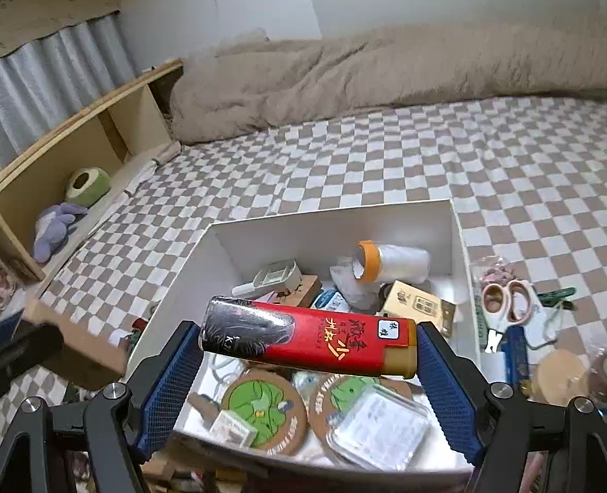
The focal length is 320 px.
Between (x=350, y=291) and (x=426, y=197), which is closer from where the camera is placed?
(x=350, y=291)

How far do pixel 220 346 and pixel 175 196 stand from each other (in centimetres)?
75.7

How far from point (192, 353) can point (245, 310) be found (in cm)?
2.5

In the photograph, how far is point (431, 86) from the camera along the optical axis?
75.1cm

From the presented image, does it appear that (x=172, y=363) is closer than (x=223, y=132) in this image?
Yes

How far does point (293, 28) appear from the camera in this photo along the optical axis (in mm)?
1002

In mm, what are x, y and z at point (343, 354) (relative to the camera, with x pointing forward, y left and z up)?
(104, -13, -37)

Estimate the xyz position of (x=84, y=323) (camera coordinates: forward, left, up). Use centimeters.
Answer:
(49.2, 41.8, -14.8)

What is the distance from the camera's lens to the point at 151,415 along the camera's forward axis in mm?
67

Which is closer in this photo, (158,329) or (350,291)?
(158,329)

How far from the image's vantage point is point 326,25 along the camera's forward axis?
971 mm

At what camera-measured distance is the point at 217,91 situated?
942 millimetres

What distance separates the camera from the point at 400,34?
32.10 inches

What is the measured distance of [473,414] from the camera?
63 millimetres

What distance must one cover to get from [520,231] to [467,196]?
117 millimetres

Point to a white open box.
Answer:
(458, 247)

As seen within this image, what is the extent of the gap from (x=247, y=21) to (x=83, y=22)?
728 mm

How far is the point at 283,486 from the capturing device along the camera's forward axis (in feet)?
0.723
